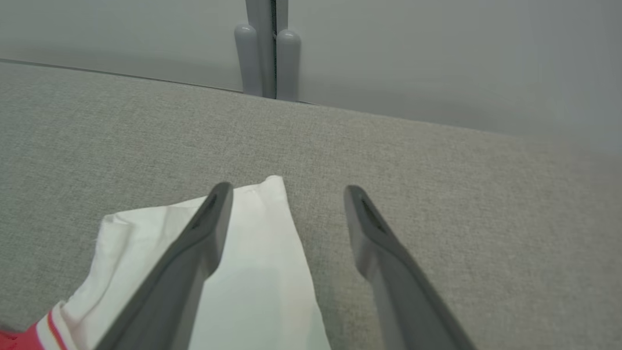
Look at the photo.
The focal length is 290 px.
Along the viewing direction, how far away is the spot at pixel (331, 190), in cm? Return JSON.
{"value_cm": 20.0}
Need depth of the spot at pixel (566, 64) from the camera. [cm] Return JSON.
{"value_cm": 40.9}
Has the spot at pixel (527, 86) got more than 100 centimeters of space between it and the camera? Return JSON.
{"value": false}
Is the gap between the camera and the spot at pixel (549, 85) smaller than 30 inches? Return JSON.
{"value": true}
